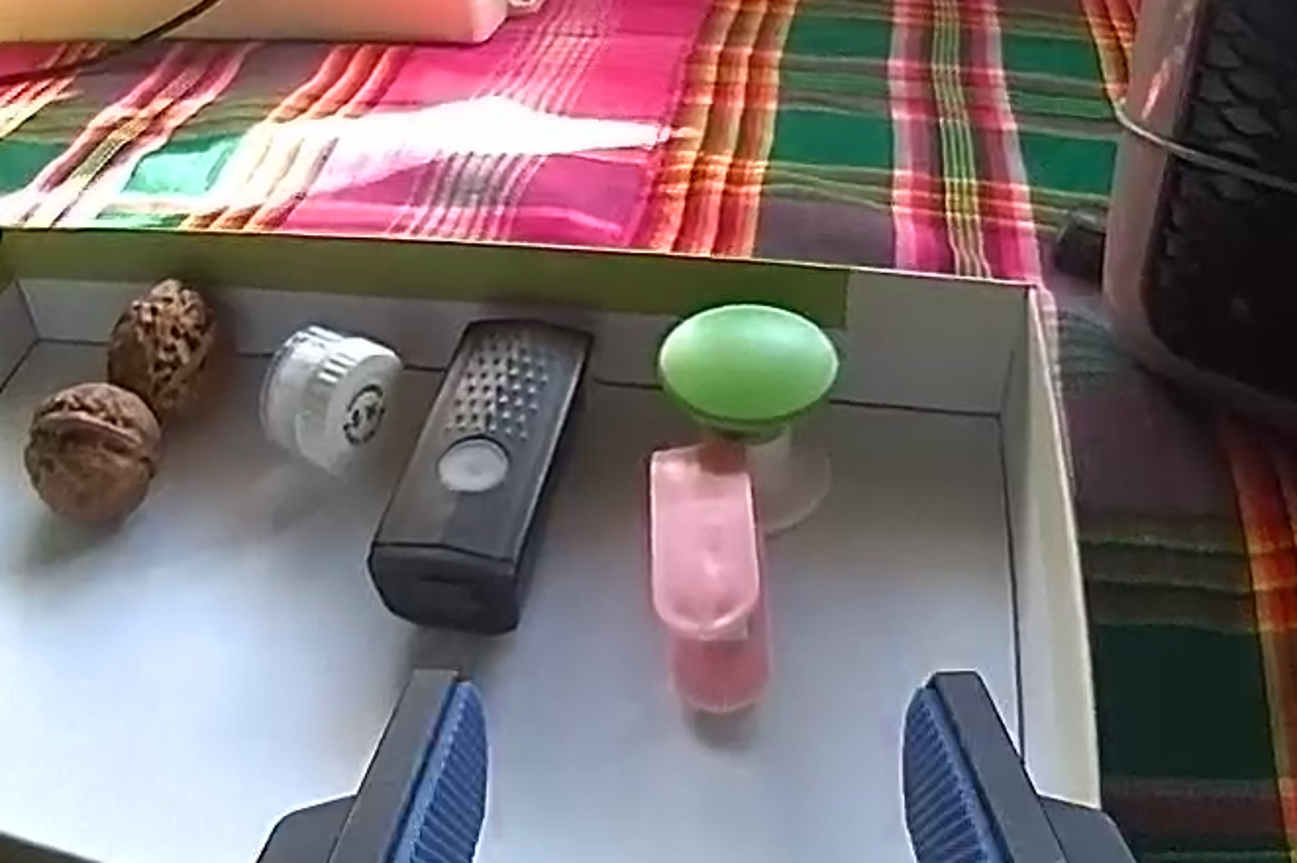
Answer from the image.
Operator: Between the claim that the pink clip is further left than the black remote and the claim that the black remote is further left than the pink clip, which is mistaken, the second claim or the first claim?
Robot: The first claim
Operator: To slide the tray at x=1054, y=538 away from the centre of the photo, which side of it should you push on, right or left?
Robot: Left
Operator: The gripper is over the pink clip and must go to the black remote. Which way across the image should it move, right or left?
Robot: Left
